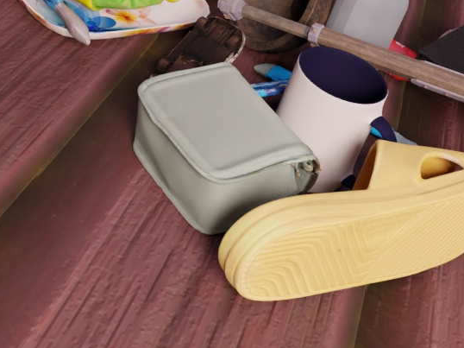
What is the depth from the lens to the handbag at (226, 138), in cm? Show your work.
Opposite edges: (154, 76), (258, 206)
True size across the line of sight ≈ 12.9 cm
Size in the image = √((258 - 154)² + (206 - 76)²) = 166 px
Focal length ≈ 790 px
Depth = focal length · true size / size in the image = 790 · 12.9 / 166 = 61.4 cm
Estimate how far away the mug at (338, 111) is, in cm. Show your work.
Opposite edges: (367, 63), (309, 191)
True size across the line of sight ≈ 11.7 cm
Size in the image = √((367 - 309)² + (191 - 63)²) = 141 px
Depth = focal length · true size / size in the image = 790 · 11.7 / 141 = 65.6 cm
